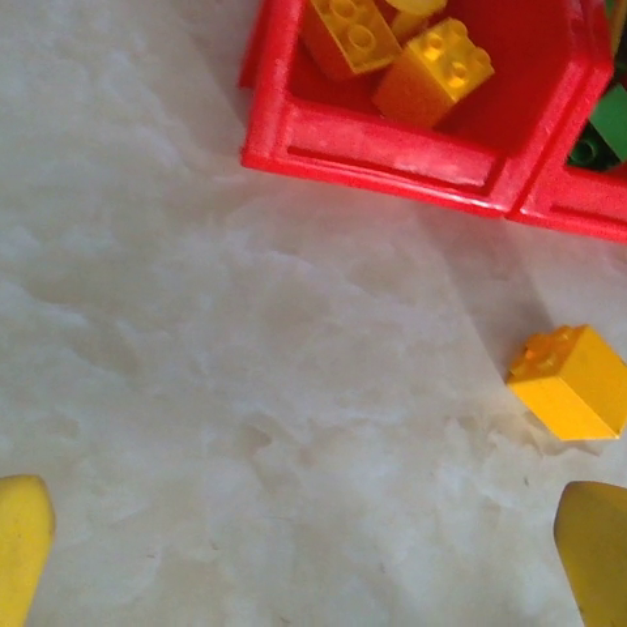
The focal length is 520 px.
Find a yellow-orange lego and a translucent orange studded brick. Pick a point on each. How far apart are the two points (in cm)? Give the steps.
Yellow-orange lego: at (567, 375), depth ≈ 21.1 cm
Translucent orange studded brick: at (348, 35), depth ≈ 23.0 cm
Difference in the image plane ≈ 17.5 cm
Depth difference = 23.0 - 21.1 = 1.9 cm
Distance = √(difference in the image plane² + depth difference²) = √(17.5² + 1.9²) = 17.6 cm
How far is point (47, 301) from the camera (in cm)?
18.4
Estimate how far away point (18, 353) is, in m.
0.177
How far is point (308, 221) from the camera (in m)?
0.226
